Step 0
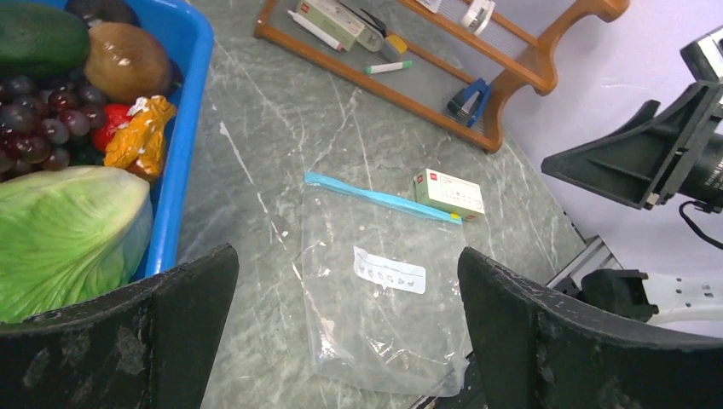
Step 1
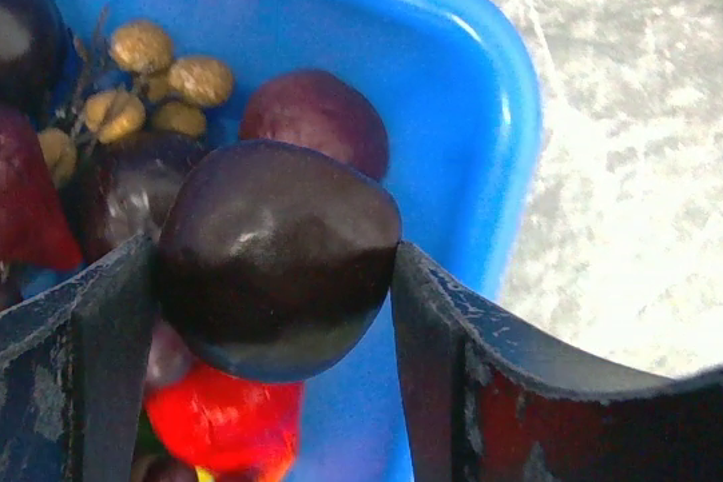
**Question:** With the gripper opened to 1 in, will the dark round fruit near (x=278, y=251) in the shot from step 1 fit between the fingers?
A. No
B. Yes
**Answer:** A.

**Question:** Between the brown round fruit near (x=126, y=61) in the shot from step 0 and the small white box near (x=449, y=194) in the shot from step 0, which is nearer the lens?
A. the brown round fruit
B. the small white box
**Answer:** A.

